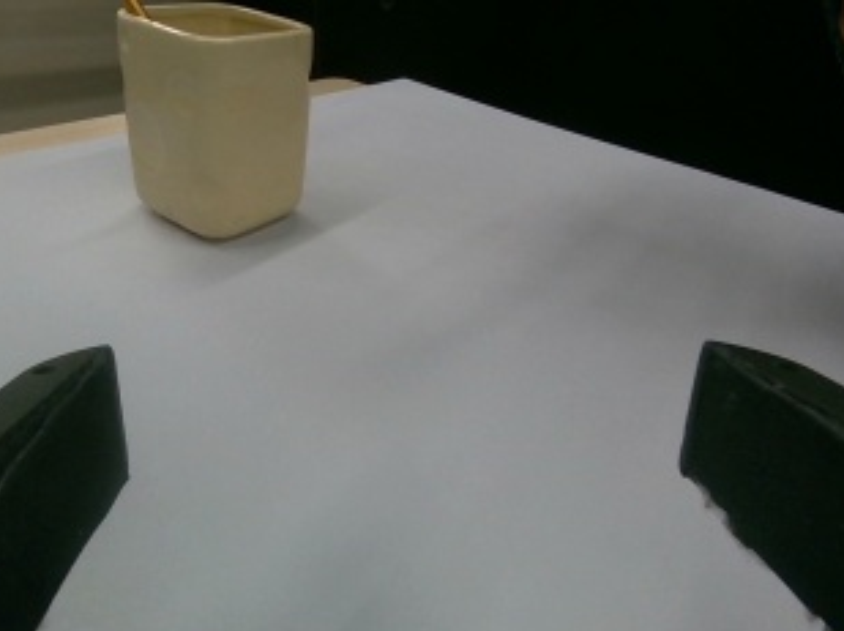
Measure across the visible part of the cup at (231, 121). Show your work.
Real span ≈ 9.7 cm
Opposite edges: (129, 121), (307, 121)
Span in pixels = 307 - 129 = 178 px
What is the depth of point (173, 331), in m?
0.274
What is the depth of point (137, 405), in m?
0.234
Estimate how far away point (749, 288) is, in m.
0.367
